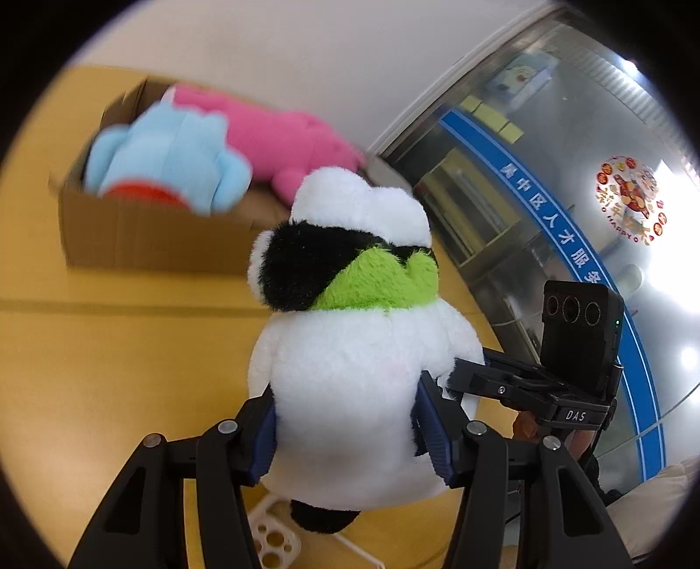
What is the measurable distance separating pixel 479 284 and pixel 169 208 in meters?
0.921

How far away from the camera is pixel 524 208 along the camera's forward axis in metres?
0.719

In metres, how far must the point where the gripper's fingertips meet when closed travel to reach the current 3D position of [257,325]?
0.177

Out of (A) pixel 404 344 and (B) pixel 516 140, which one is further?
(B) pixel 516 140

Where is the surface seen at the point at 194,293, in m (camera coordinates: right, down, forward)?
(-0.160, -0.011, 0.244)

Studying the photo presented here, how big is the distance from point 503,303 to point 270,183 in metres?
0.799

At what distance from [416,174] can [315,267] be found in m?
1.078

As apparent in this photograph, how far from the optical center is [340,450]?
4.01 inches

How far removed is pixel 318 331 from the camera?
115 millimetres

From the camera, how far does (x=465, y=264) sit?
0.895m

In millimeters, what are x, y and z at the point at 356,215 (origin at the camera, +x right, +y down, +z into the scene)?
(3, -43, 127)

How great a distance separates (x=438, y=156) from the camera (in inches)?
36.76

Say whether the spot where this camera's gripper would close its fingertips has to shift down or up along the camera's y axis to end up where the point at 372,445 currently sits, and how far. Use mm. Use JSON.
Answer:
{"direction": "down", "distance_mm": 26}

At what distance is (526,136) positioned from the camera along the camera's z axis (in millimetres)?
664

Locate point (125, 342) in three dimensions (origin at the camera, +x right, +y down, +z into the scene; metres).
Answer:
(-0.194, 0.034, 0.171)

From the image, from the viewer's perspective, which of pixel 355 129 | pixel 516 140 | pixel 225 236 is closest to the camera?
pixel 225 236

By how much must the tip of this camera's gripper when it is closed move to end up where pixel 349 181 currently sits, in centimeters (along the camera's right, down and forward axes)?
(0.0, -9.9, 0.2)

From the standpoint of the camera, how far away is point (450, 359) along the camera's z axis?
0.445 ft

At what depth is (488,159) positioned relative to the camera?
786 millimetres

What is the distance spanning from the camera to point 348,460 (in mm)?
103

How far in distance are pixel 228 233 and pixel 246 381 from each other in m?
0.135

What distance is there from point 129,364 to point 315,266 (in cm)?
18.8

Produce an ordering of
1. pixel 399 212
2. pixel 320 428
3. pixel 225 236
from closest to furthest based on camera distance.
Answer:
pixel 320 428, pixel 399 212, pixel 225 236

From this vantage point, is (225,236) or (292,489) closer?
(292,489)

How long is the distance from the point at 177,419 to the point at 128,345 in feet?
0.252

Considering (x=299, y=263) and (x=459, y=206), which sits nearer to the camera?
(x=299, y=263)

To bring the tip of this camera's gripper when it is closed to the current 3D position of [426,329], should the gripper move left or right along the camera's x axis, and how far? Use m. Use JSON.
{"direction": "right", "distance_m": 0.037}
